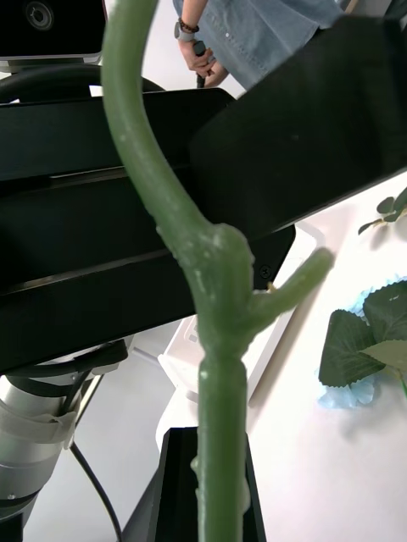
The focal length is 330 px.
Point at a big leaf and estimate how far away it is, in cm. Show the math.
Location: (342, 358)
Endpoints: (330, 315), (355, 381)
Size in the image = √((355 - 330)² + (381 - 315)²) = 71 px
Actual size ≈ 7.8 cm
Depth = focal length · actual size / size in the image = 330 · 7.8 / 71 = 36.3 cm
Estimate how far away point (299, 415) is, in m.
0.462
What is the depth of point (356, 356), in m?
0.364
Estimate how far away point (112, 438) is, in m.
2.365
